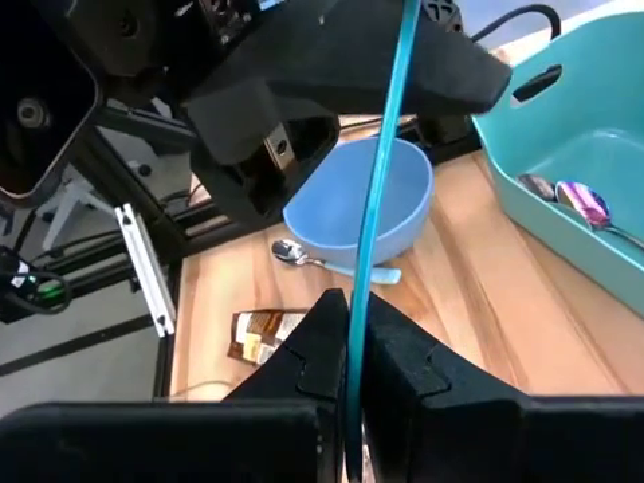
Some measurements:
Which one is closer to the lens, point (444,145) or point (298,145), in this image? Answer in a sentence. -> That's point (298,145).
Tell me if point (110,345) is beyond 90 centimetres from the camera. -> yep
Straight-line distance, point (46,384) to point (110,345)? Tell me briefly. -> Roughly 29.3 centimetres in a straight line.
